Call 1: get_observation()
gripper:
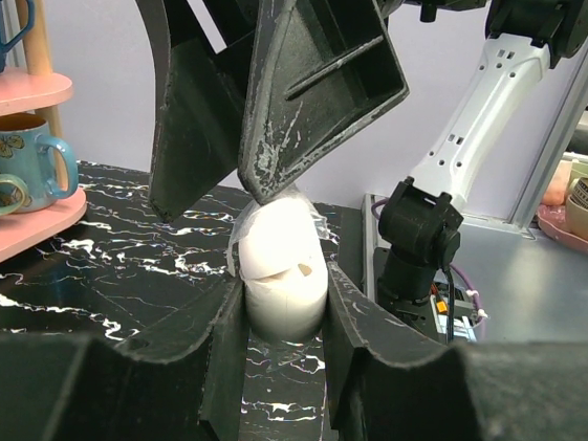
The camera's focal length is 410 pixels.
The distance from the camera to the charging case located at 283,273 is 11.1 cm.
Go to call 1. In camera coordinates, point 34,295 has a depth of 45.2 cm.
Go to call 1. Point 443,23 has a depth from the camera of 67.5 cm.
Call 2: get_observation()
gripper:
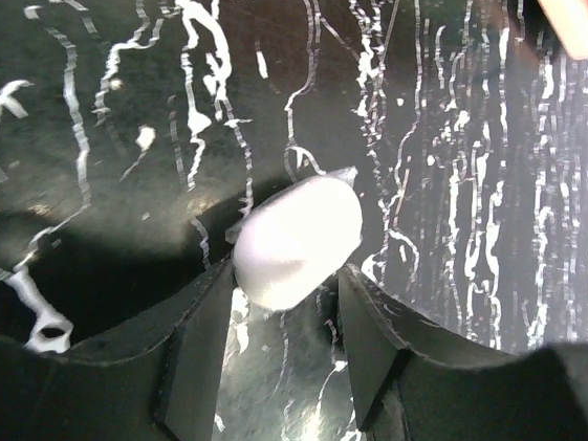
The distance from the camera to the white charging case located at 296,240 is 14.5 cm.
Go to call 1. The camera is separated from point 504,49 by 43.7 cm.
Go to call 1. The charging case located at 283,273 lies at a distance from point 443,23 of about 70.7 cm.
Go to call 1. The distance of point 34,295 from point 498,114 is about 54.9 cm.
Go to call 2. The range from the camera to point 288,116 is 17.7 cm.
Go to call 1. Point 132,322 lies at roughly 44.0 cm from the camera.
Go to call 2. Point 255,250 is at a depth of 14.0 cm.
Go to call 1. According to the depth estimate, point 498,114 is 43.6 cm from the camera.
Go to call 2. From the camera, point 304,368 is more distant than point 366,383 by 9.4 cm.
